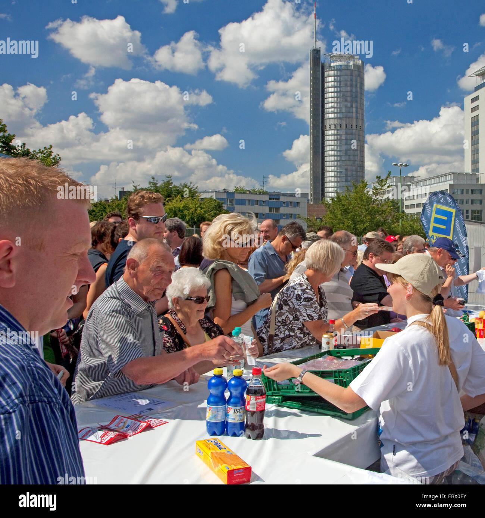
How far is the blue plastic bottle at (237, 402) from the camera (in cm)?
203.1
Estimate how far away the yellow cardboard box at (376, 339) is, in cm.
357.0
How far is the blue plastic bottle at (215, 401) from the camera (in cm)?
202.1
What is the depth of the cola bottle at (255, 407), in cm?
200.2
